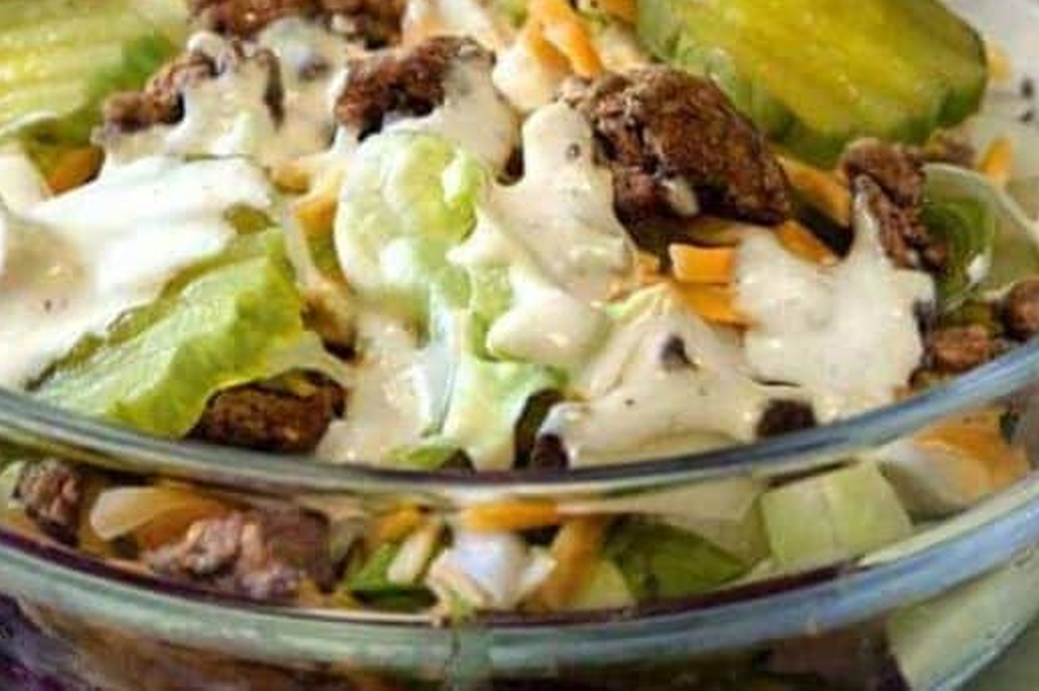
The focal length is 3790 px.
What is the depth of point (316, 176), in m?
0.452
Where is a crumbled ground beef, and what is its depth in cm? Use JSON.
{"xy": [680, 148], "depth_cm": 43.7}
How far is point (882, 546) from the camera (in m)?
0.403
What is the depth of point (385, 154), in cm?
44.3
